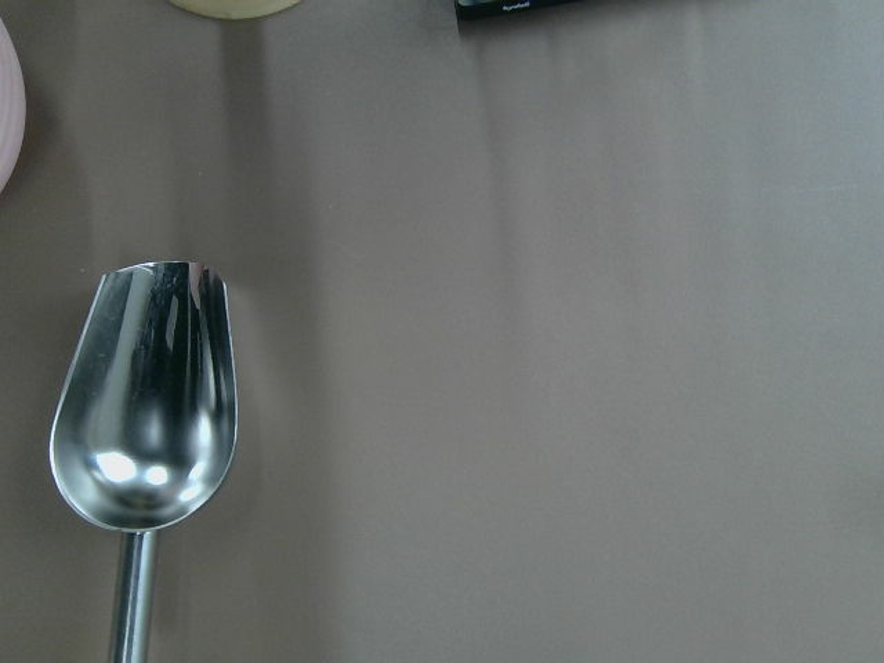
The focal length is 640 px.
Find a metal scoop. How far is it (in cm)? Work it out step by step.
Pixel: (142, 442)
Endpoints: (51, 434), (222, 481)
Size in pixels = sqrt((222 - 51)**2 + (481 - 434)**2) = 177 px
Physical size ~ 9.0 cm
Depth = focal length * physical size / size in pixels = 640 * 9.0 / 177 = 32.5 cm
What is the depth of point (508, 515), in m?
0.37
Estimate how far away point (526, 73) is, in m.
0.37
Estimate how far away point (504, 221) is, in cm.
37.1
